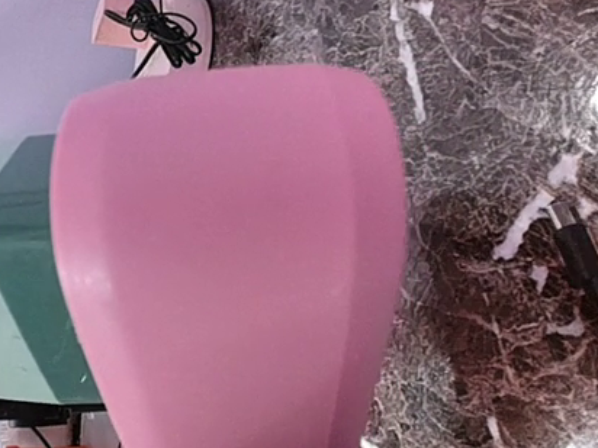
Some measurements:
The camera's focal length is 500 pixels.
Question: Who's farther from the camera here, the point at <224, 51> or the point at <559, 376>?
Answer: point at <224, 51>

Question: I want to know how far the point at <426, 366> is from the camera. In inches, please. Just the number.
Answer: 6.3

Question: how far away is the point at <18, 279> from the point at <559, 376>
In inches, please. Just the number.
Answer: 5.1

